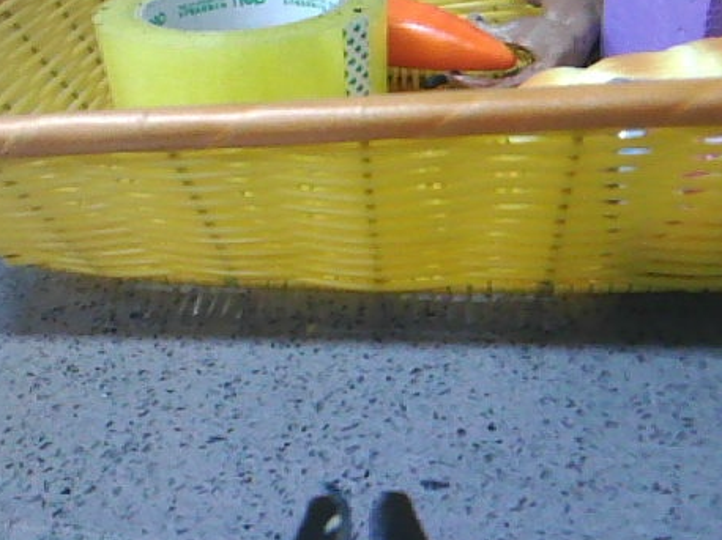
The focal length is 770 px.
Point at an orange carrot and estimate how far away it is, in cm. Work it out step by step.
Pixel: (446, 38)
Edge pixels: (448, 71), (454, 14)
Span in the image = sqrt((454 - 448)**2 + (71 - 14)**2) = 57 px
True span ~ 2.4 cm
Distance = focal length * true span / span in the image = 770 * 2.4 / 57 = 32.4 cm
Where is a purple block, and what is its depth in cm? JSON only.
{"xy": [707, 7], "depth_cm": 27.5}
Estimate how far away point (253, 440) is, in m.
0.190
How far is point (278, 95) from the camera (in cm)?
26.5
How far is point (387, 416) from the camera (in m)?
0.193
